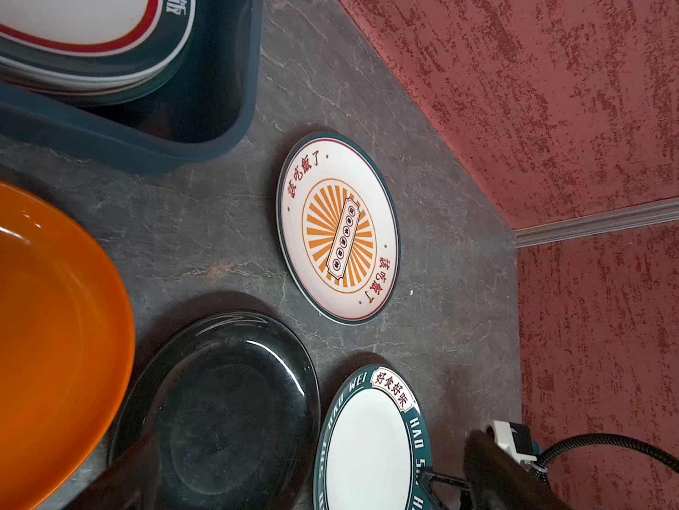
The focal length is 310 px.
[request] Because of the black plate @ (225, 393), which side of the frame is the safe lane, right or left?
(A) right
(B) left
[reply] (A) right
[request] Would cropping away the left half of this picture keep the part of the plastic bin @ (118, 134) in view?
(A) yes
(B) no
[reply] (B) no
